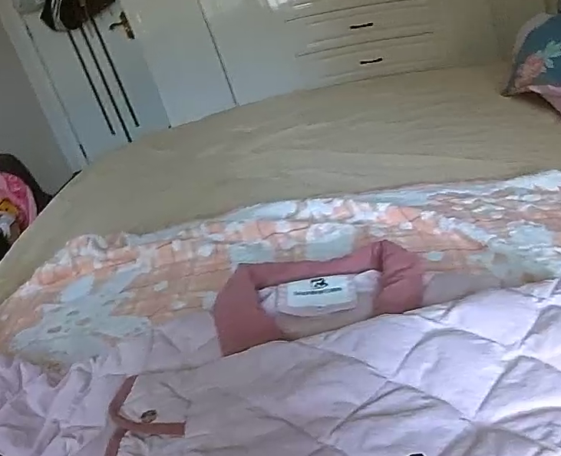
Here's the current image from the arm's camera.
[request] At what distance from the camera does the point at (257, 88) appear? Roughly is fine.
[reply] 266 centimeters.
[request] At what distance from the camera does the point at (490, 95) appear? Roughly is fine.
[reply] 126 centimeters.
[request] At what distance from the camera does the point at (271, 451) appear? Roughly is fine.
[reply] 32 centimeters.
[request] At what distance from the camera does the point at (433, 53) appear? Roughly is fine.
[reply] 254 centimeters.
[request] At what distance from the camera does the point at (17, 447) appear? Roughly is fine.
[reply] 38 centimeters.
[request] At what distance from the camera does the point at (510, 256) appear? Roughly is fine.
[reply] 55 centimeters.
